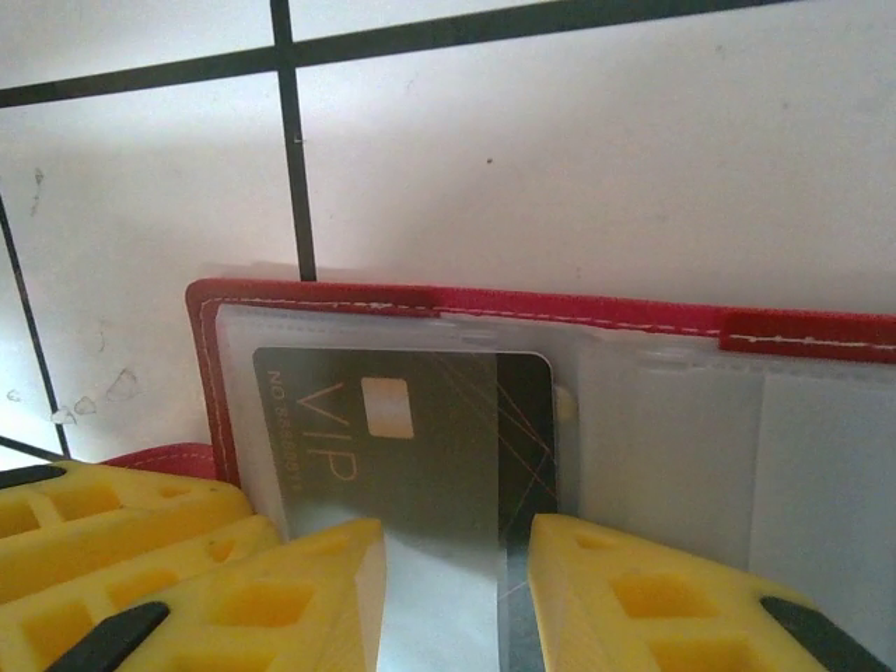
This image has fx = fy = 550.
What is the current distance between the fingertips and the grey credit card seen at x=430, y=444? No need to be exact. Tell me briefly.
approx 2 cm

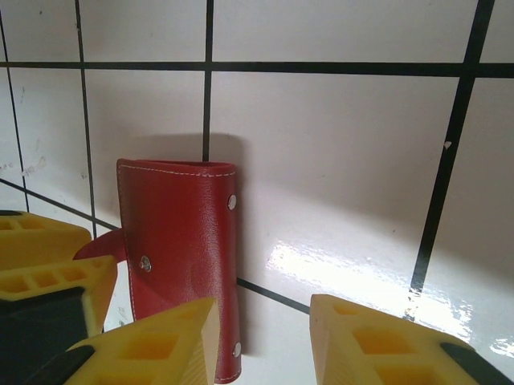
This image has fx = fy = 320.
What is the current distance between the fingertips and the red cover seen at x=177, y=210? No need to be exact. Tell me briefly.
approx 6 cm

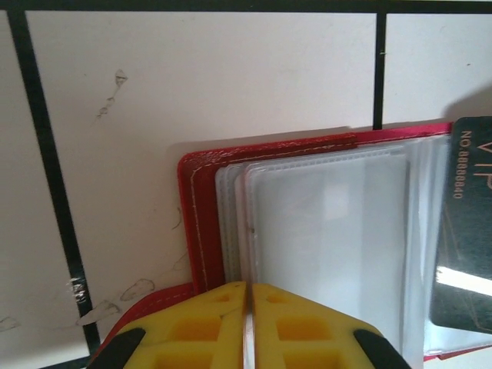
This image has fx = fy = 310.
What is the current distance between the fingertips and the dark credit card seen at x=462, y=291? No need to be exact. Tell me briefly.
approx 9 cm

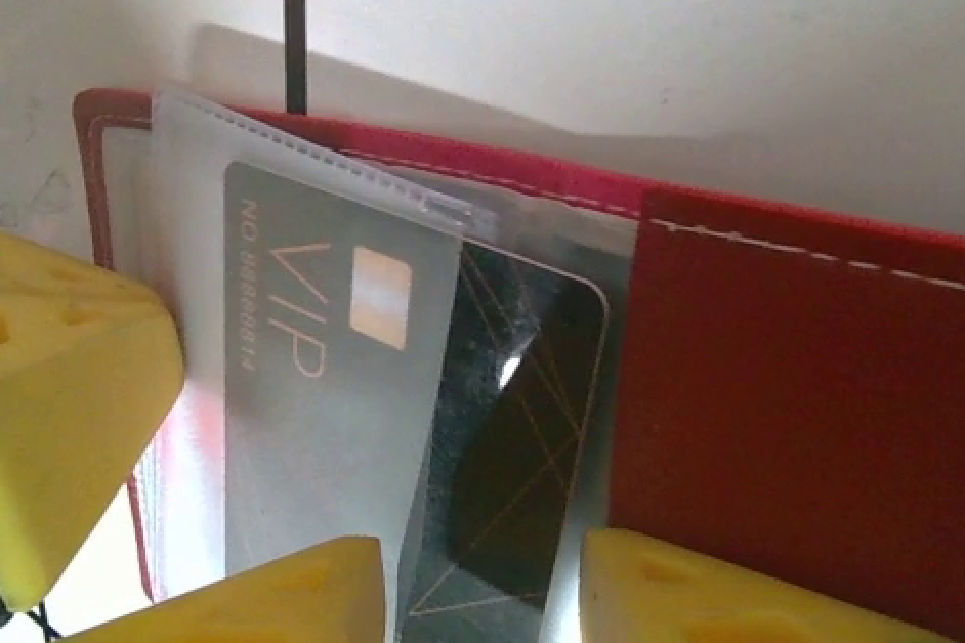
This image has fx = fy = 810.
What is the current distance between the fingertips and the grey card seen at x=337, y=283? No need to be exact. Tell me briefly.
approx 4 cm

